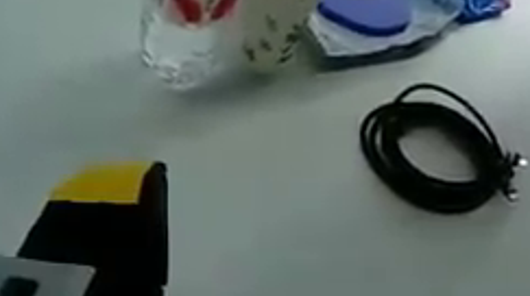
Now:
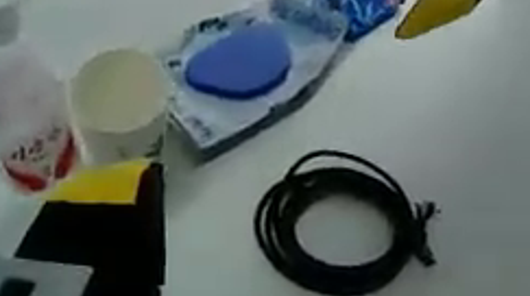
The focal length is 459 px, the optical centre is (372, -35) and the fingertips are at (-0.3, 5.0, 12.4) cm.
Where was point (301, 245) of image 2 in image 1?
[403, 154]
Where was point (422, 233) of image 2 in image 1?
[508, 175]
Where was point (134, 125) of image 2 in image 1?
out of view
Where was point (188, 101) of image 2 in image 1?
[318, 22]
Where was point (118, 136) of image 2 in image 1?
out of view
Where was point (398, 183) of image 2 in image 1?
[492, 131]
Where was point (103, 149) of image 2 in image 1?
[254, 11]
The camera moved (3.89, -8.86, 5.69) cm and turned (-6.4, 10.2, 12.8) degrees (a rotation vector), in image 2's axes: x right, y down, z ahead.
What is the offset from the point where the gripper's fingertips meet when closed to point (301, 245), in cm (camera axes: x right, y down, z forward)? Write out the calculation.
Match in image 1: (403, 154)
Lens distortion: too large to triangulate
Estimated depth: about 26.4 cm
Right of the camera: about -4.7 cm
Down from the camera: about 18.9 cm
From the fingertips = (right, down, depth) - fingertips = (-4.7, 18.9, 26.4) - (-0.3, 5.0, 12.4) = (-4.4, 13.9, 14.0) cm
Would the fingertips close on that exact spot? no
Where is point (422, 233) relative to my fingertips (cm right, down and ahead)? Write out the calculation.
Match in image 1: (508, 175)
Lens distortion: too large to triangulate
Estimated depth: about 27.9 cm
Right of the camera: about 3.5 cm
Down from the camera: about 18.8 cm
From the fingertips = (right, down, depth) - fingertips = (3.5, 18.8, 27.9) - (-0.3, 5.0, 12.4) = (3.8, 13.8, 15.5) cm
Would the fingertips close on that exact spot? no
